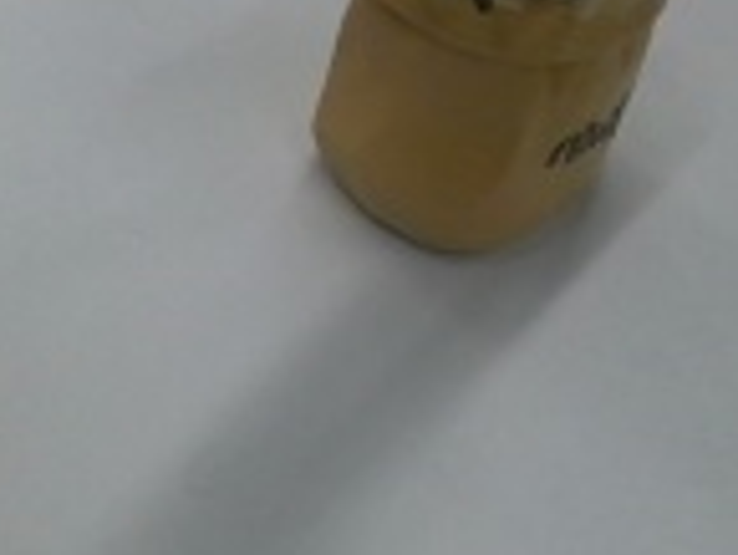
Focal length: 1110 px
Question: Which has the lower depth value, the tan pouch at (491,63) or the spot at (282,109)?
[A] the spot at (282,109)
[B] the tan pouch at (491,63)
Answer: [B] the tan pouch at (491,63)

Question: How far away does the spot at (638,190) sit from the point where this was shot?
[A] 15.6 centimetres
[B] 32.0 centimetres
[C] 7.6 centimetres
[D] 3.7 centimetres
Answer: [B] 32.0 centimetres

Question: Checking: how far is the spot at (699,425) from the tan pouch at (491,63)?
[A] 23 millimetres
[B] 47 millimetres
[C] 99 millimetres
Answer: [C] 99 millimetres

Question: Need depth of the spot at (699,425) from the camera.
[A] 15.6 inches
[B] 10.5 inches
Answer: [B] 10.5 inches

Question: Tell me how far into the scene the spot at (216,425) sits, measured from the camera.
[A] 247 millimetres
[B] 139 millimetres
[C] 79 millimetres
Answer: [A] 247 millimetres

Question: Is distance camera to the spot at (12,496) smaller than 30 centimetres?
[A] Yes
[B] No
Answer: [A] Yes

